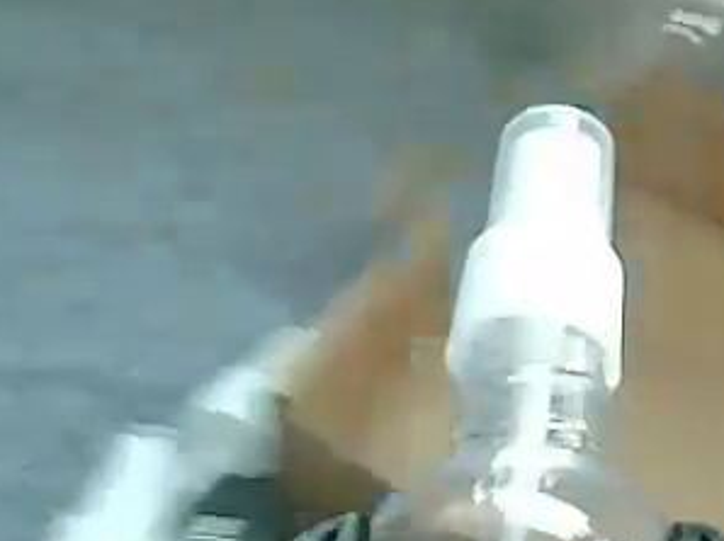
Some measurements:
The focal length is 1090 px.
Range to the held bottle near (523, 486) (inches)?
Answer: The range from the camera to the held bottle near (523, 486) is 4.4 inches.
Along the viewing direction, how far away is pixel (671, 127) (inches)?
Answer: Pixel (671, 127) appears at a camera distance of 12.5 inches.
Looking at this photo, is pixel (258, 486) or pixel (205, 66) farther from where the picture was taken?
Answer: Checking pixel (258, 486) against pixel (205, 66), the farther from the camera turns out to be pixel (205, 66).
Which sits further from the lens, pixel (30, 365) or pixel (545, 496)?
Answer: Comparing pixel (30, 365) and pixel (545, 496), the more distant object is pixel (30, 365).
